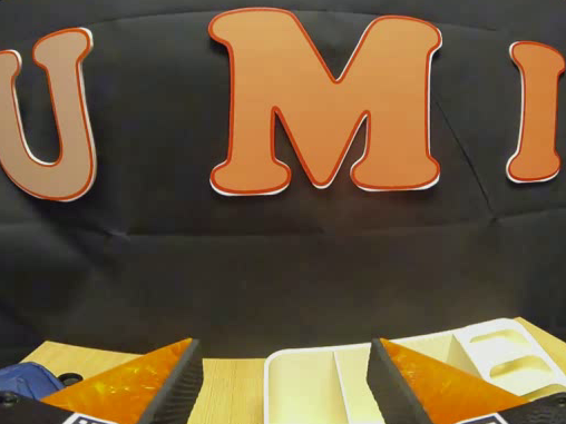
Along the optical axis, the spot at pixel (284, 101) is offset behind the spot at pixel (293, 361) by 6.6cm.
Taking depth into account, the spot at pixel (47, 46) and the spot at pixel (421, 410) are 62.4cm apart.
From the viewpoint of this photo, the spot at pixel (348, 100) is 47.8cm away.
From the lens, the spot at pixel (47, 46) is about 40.0cm away.
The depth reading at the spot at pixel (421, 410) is 8.4cm.
